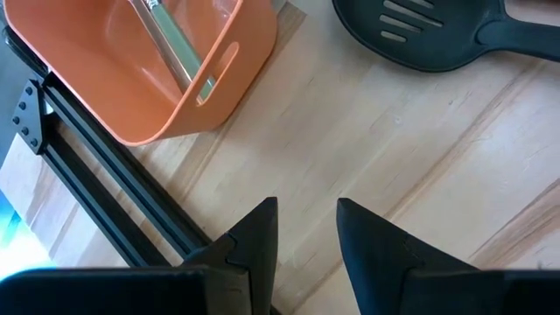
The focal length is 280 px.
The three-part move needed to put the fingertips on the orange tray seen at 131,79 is 153 mm left, 37 mm up and 178 mm forward.
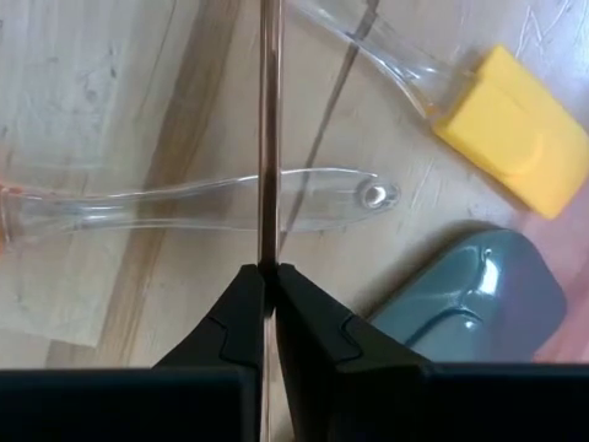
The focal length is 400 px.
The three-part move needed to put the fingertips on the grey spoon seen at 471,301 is 71 mm right, 19 mm down and 22 mm forward.
